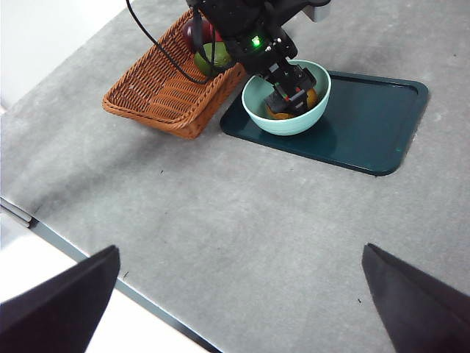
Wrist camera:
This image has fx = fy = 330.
Question: To reach the dark tray located at (363, 134), does the mint-green bowl located at (258, 88) need to go left or right, judging by the image?
Answer: right

Question: In which vertical direction within the image would the gripper move toward the mint-green bowl located at (258, 88)?
Answer: up

Question: Is it true that advancing the gripper 30 inches would make its fingertips undershoot the mint-green bowl located at (258, 88)? (Y/N)
Answer: N

